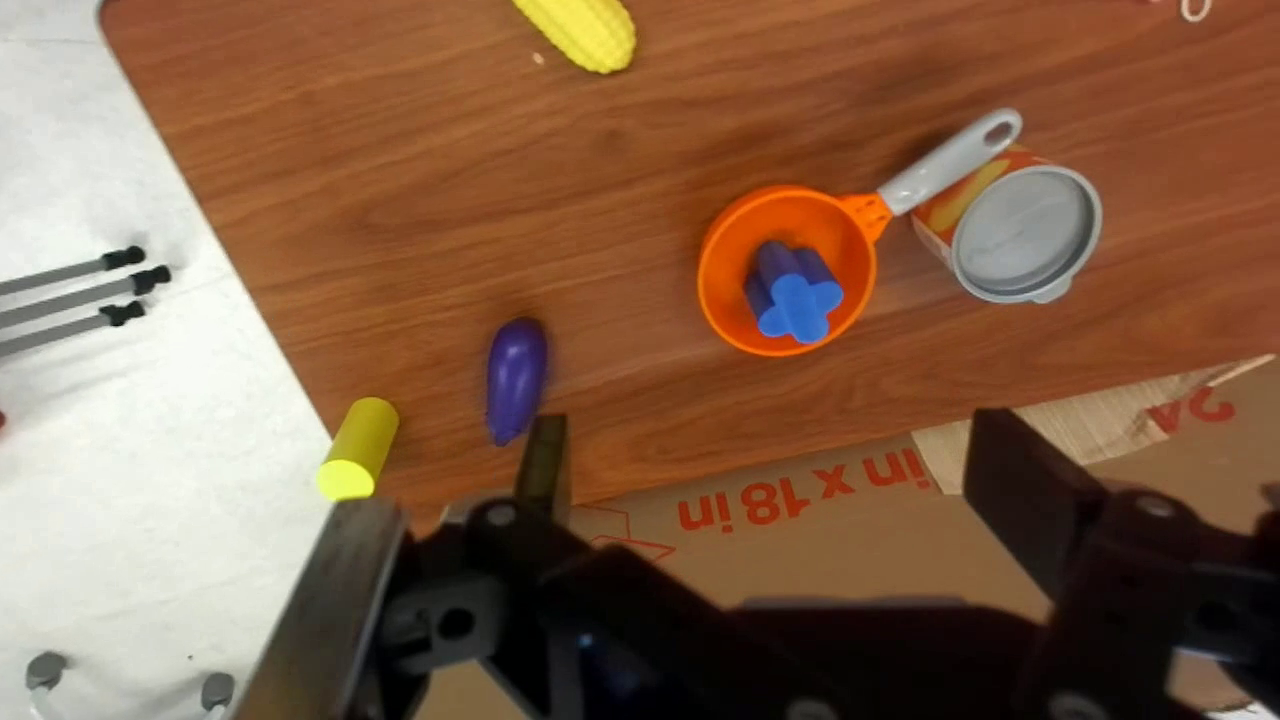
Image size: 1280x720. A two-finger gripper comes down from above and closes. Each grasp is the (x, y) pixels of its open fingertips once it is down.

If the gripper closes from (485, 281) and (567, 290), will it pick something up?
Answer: No

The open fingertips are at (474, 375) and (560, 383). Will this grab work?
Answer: Yes

